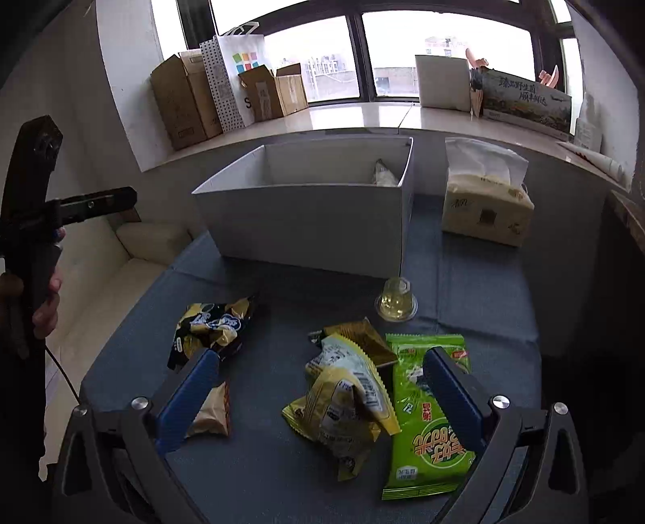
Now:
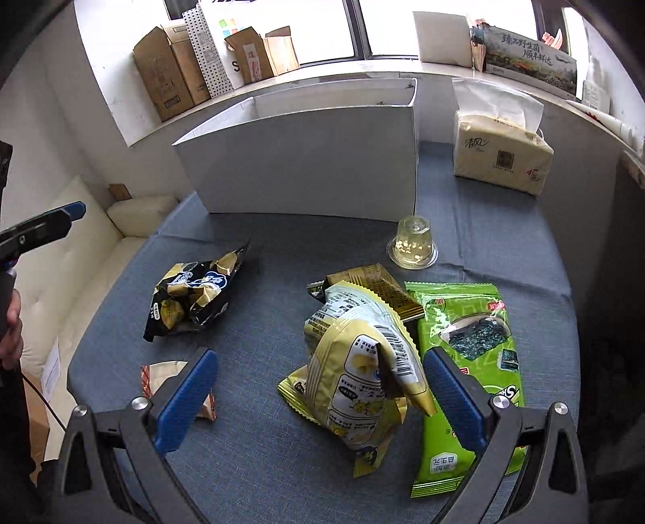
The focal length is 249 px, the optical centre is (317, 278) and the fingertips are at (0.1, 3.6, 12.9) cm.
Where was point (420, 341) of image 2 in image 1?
[393, 380]
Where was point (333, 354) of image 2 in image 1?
[324, 390]
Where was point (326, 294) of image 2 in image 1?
[322, 343]
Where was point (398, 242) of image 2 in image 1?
[383, 299]
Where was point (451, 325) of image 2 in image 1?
[420, 370]
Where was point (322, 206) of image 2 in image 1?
[322, 261]
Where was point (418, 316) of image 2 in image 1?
[392, 362]
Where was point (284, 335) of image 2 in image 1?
[288, 372]
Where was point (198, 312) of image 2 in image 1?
[219, 350]
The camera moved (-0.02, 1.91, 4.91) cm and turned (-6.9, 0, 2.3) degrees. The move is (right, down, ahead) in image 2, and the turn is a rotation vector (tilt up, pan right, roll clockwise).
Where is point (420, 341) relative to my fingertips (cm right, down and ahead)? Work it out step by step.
In image 1: (393, 380)
Lens distortion: small
With the camera's turn undone = (393, 380) rotated by (6.9, 0, -2.3) degrees = (393, 344)
Disparity in x = 393 − 420 = -27 px
Pixels from centre = 393 − 317 = 76 px
Depth = (focal length × move right − pixels from centre × move ahead) ÷ disparity = (249 × (-0.02) − 76 × 4.91) ÷ (-27) = (-4.98 − 373.16) ÷ (-27) = -378.14 ÷ (-27) = 14.0 cm
Right of the camera ≈ 6.3 cm
Down from the camera ≈ 3.8 cm
From the fingertips = (right, down, depth) − fingertips = (6.3, 3.8, 14.0) − (0.1, 3.6, 12.9) = (6.2, 0.2, 1.1) cm
Would the fingertips close on that exact spot? no
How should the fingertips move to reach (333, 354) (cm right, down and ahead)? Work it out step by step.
In image 1: (324, 390)
Lens distortion: small
With the camera's turn undone = (324, 390) rotated by (6.9, 0, -2.3) degrees = (327, 355)
Disparity in x = 327 − 333 = -6 px, too small to triangulate
Depth ≈ 10.0 cm
Right of the camera = (x − centre x) × depth ÷ focal length = (333 − 317) × 10.0 ÷ 249 = 0.6 cm
Down from the camera = (y − centre y) × depth ÷ focal length = (354 − 278) × 10.0 ÷ 249 = 3.1 cm
From the fingertips = (right, down, depth) − fingertips = (0.6, 3.1, 10.0) − (0.1, 3.6, 12.9) = (0.5, -0.5, -2.9) cm
Would the fingertips close on that exact spot? maybe
